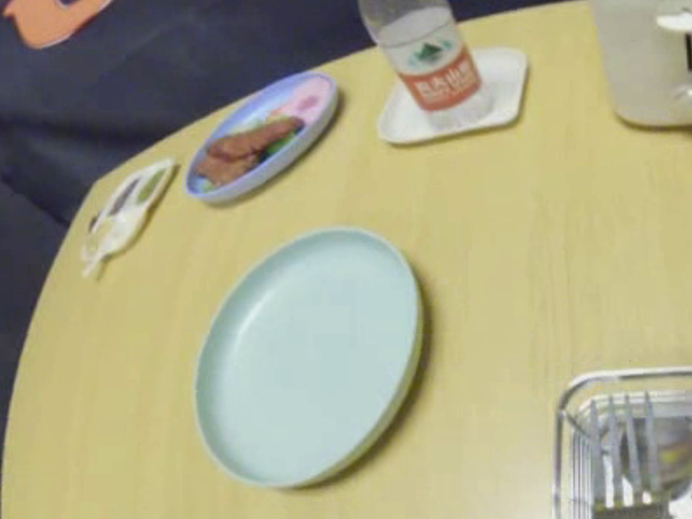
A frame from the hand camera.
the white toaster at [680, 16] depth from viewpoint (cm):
28
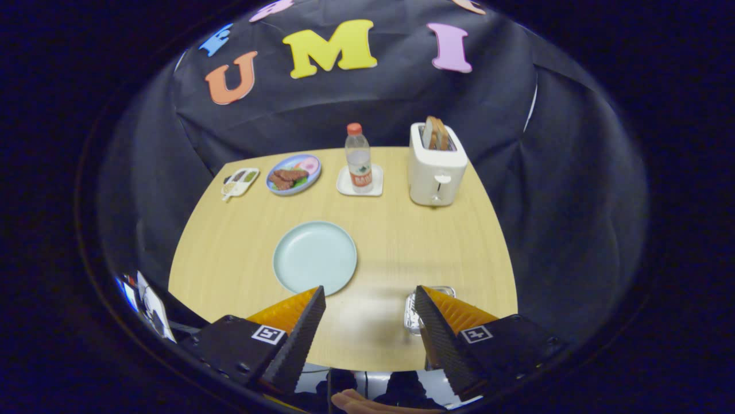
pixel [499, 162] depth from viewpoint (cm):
73
